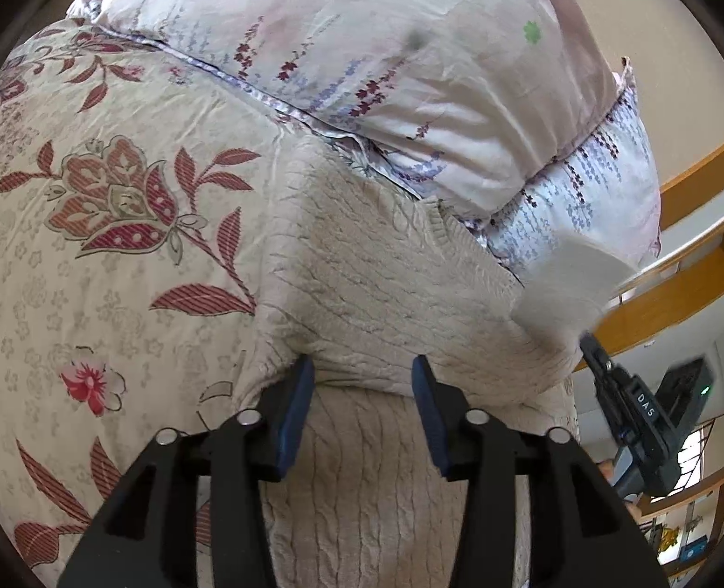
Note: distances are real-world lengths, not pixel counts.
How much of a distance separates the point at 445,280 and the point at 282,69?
22.5 cm

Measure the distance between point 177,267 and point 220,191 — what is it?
2.16 inches

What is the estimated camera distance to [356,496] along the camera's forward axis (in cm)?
11.2

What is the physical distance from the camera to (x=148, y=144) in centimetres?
11.4

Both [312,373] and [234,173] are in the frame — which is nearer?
[312,373]

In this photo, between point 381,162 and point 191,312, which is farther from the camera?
point 381,162

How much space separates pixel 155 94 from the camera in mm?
124

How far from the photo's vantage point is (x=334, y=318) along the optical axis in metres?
0.14

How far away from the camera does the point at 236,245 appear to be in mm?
136

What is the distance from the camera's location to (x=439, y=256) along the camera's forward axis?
264mm

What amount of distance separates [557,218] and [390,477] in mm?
411

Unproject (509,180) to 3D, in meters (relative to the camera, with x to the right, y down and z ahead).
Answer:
(0.168, -0.130, 0.279)

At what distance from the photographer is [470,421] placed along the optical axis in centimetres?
7.3

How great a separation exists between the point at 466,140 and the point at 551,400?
0.43m

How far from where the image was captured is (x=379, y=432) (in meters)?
0.14

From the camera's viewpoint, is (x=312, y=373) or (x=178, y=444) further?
(x=312, y=373)

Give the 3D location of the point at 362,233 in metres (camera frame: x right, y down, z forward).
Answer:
(0.000, -0.040, 0.189)
